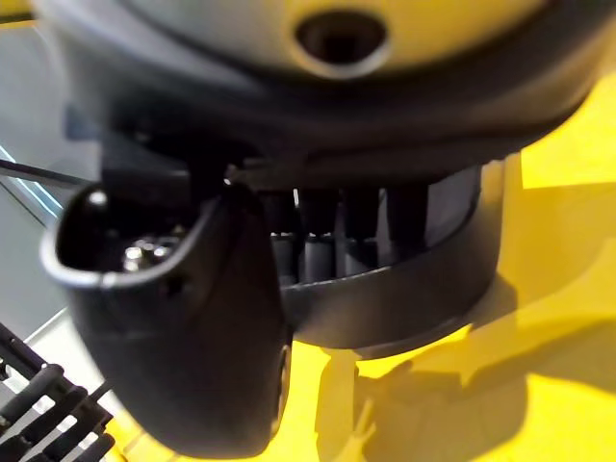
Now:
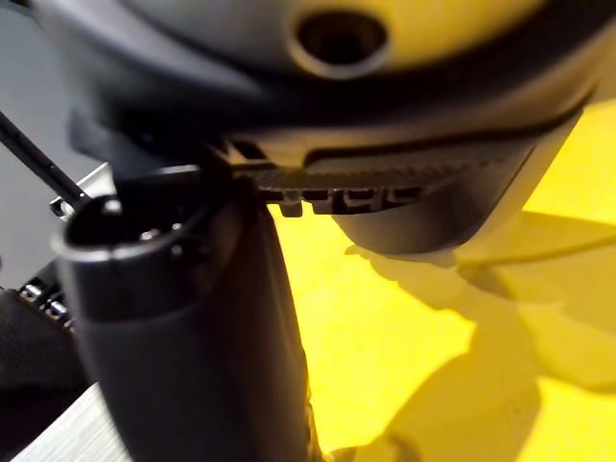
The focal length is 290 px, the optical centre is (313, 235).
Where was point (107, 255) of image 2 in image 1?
moved
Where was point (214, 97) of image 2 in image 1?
on the gripper
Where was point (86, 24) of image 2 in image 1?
on the gripper
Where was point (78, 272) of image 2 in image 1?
on the gripper
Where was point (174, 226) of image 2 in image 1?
on the gripper
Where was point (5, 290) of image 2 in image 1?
out of view
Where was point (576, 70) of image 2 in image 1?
on the gripper
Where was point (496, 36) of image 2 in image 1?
on the gripper
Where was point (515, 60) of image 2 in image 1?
on the gripper
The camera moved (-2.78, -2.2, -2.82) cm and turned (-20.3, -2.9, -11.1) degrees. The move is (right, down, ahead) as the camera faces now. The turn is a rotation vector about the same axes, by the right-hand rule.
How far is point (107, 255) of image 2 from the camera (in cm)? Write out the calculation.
In image 1: it moved, so can't triangulate
Estimated depth ~ 4.5 cm
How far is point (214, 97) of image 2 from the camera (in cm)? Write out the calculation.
In image 1: it moves with the camera, so can't triangulate
Estimated depth ~ 4.8 cm
